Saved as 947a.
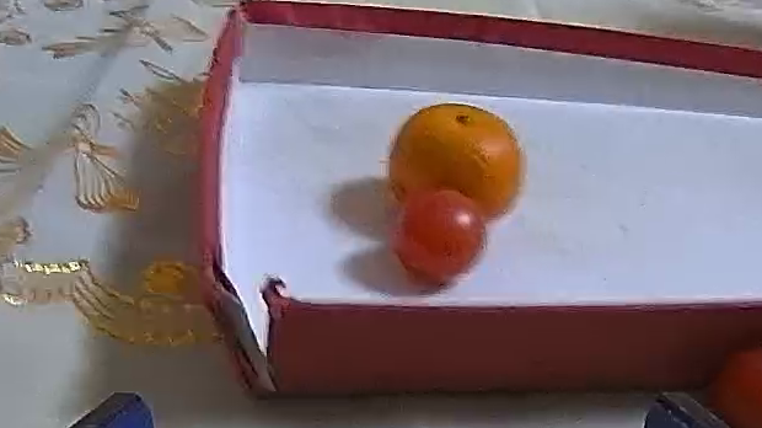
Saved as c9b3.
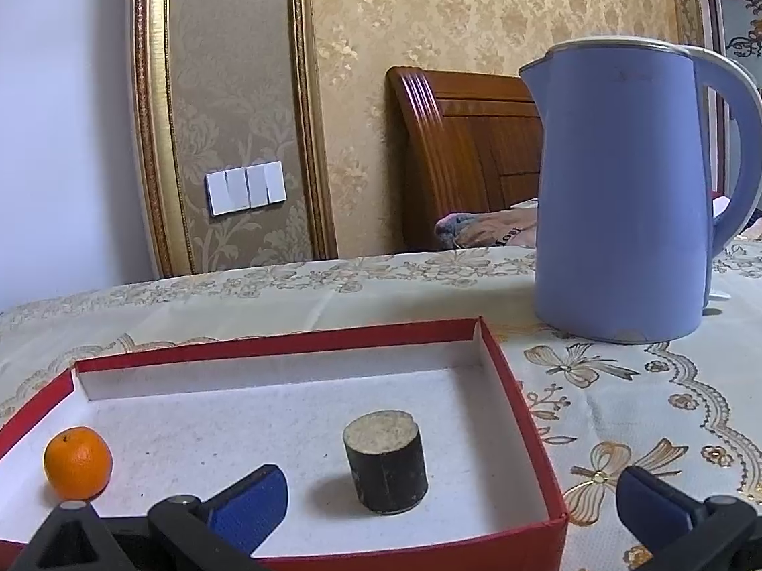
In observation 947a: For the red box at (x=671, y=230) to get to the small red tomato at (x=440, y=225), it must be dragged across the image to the left.
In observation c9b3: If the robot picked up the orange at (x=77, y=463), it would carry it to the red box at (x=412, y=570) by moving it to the right in the frame.
